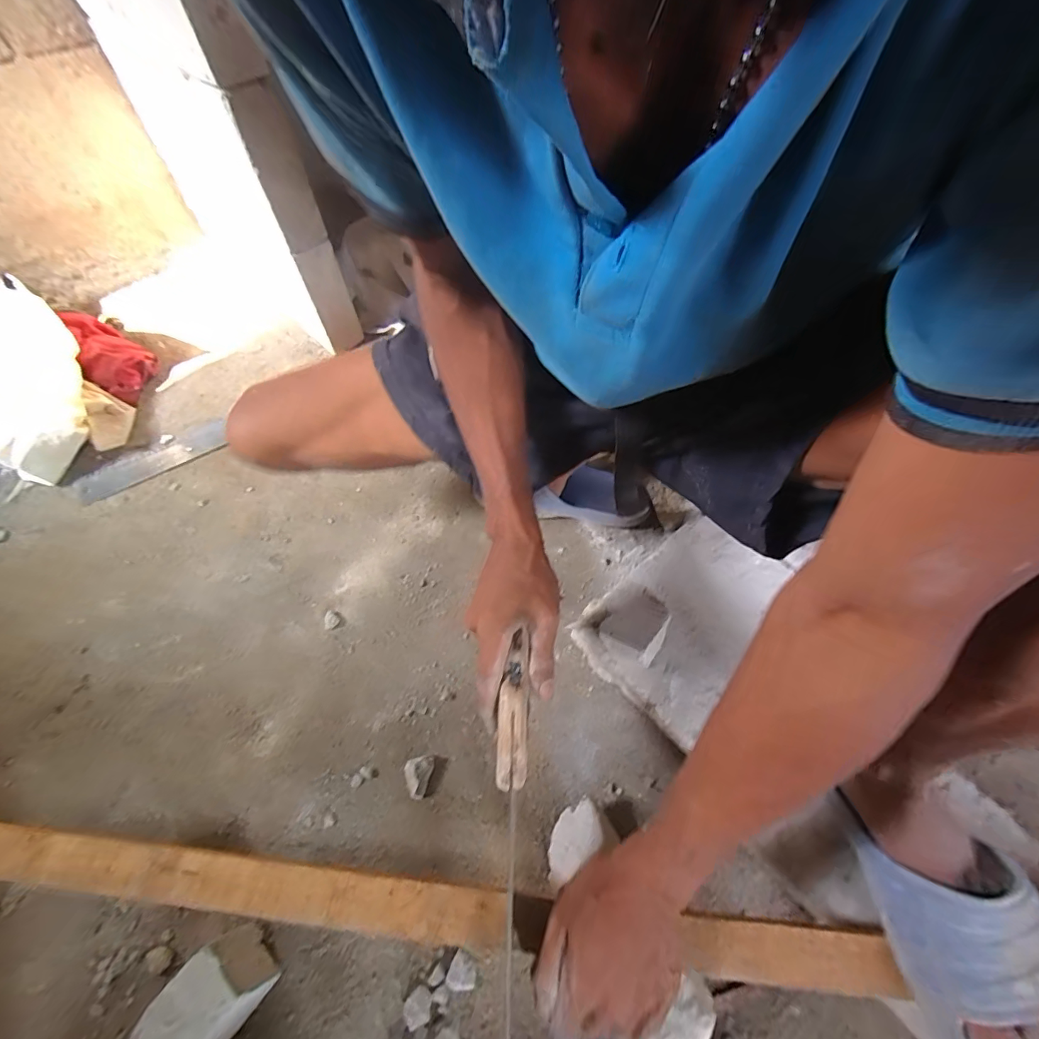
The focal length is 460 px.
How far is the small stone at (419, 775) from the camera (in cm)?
51.7
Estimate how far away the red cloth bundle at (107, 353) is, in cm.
85.9
